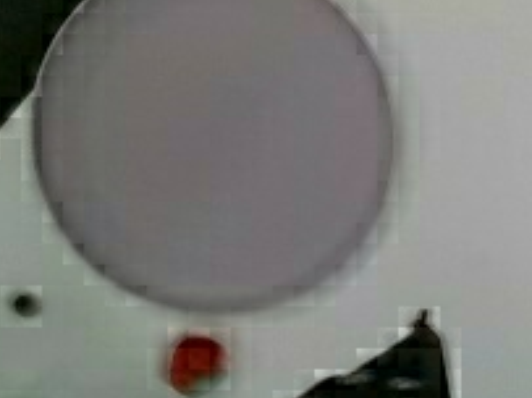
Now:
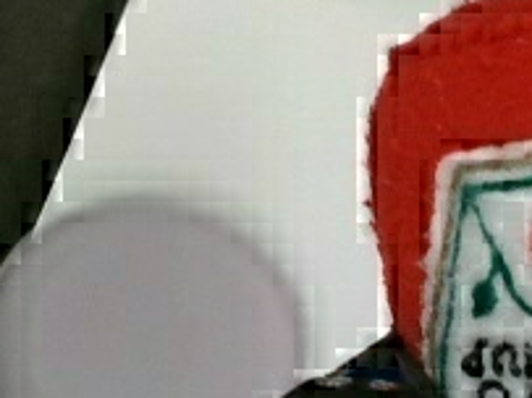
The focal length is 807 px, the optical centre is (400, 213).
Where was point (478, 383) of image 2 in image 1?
moved
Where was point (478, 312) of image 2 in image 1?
out of view
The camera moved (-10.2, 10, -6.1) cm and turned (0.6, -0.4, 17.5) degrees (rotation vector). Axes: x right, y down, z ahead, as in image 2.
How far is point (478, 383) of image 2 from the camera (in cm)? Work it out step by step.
Match in image 1: it moved, so can't triangulate
Depth by eye ≈ 12.5 cm
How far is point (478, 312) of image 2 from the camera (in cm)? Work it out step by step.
Match in image 1: out of view, so can't triangulate
Depth by eye ≈ 12.6 cm
